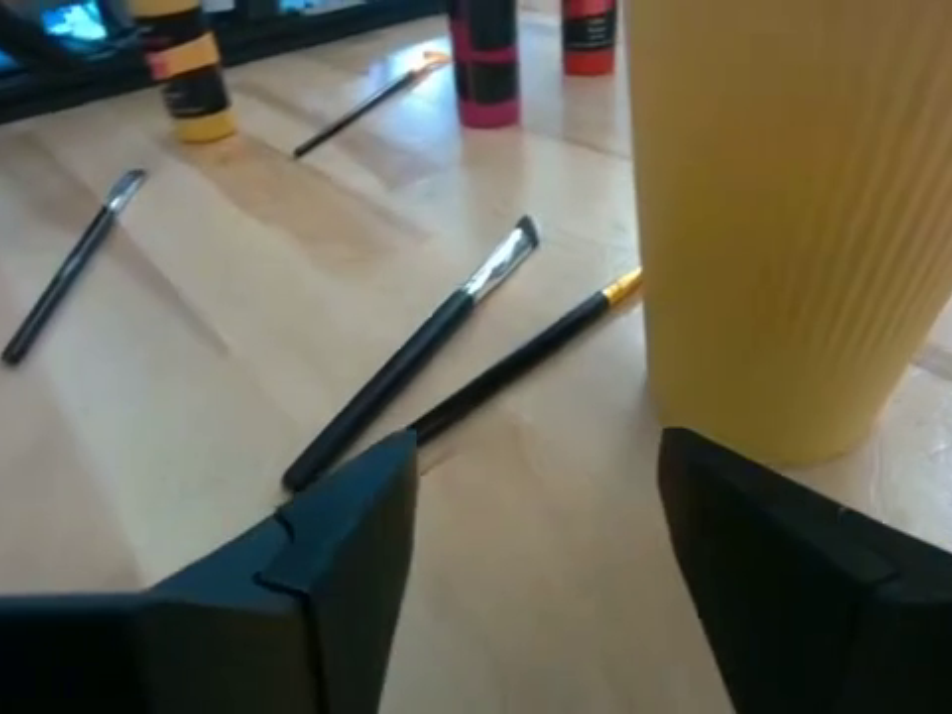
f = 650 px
**Question:** Does the hand's line of travel pass the cup located at (845,119) at a distance of 5 cm or less?
[A] Yes
[B] No
**Answer:** [B] No

**Question:** Lateral offset direction of the yellow-orange bottle located at (175,38) relative to the TCP: left or right?
[A] right
[B] left
**Answer:** [B] left

**Question:** Up or down in the image to point at the yellow-orange bottle located at (175,38)?
[A] up
[B] down
**Answer:** [A] up

**Question:** How much approach distance remains between the fingertips and the yellow-orange bottle located at (175,38)?
[A] 53.7 cm
[B] 25.3 cm
**Answer:** [B] 25.3 cm

